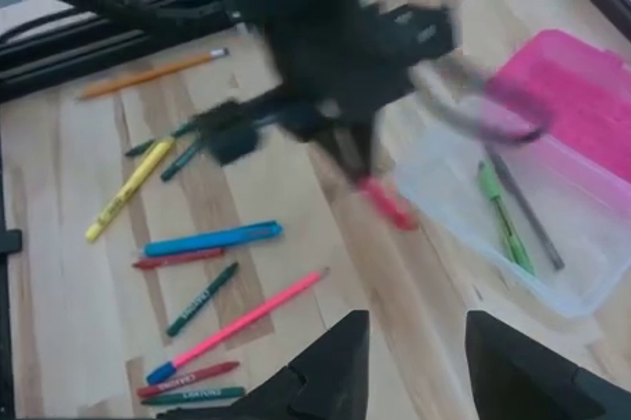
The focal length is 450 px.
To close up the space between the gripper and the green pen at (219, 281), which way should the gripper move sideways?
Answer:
left
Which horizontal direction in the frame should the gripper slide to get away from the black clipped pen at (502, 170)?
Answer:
left
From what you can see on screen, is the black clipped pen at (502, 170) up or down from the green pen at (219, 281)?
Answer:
up
